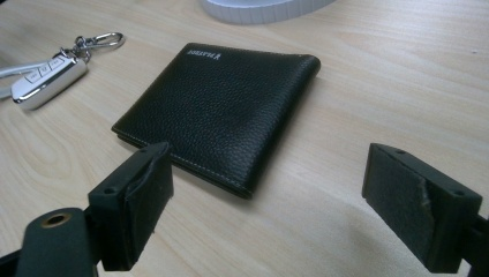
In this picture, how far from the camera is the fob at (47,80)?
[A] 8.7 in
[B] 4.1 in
A
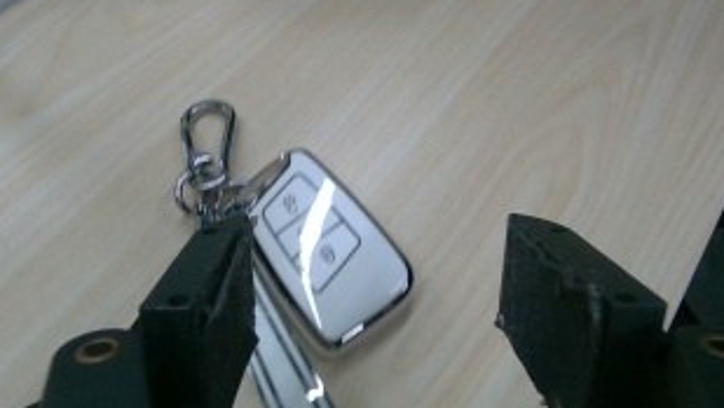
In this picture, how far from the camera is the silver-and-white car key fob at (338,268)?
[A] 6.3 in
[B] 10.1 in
A
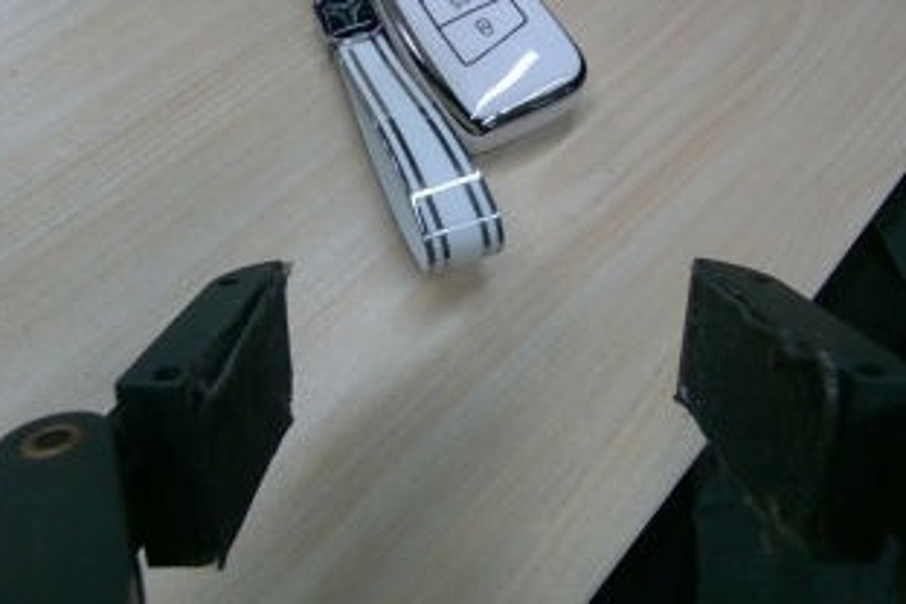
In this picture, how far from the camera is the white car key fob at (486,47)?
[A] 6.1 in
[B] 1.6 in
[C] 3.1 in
A
